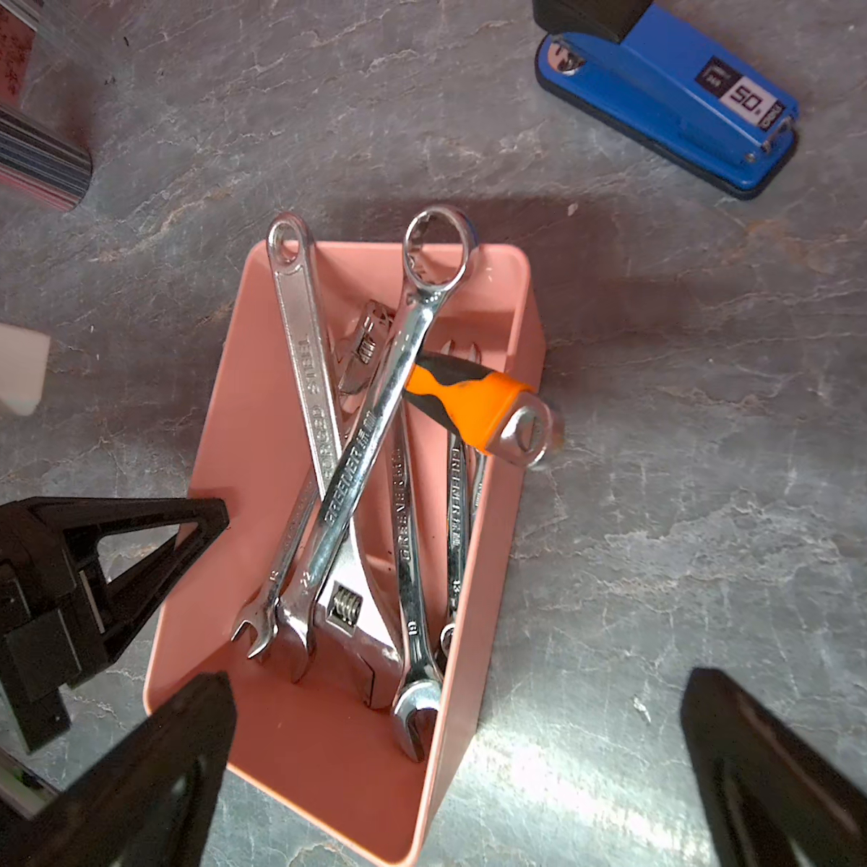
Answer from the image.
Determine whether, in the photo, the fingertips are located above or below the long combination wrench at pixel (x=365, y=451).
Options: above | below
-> below
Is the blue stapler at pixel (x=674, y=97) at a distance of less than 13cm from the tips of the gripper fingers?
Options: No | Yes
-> No
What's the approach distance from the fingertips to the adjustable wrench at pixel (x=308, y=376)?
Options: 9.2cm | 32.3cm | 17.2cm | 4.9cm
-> 17.2cm
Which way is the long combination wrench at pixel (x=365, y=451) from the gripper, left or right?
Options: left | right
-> left
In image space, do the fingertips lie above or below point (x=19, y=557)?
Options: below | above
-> below
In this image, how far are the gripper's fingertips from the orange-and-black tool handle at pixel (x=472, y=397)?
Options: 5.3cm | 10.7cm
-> 10.7cm
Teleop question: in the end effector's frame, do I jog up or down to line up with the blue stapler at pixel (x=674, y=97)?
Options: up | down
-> up
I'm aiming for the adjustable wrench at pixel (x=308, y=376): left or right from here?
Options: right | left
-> left
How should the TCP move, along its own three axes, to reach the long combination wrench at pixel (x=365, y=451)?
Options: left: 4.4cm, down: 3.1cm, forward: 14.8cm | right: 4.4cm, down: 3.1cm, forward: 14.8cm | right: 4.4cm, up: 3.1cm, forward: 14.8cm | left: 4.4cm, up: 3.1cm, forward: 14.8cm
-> left: 4.4cm, down: 3.1cm, forward: 14.8cm
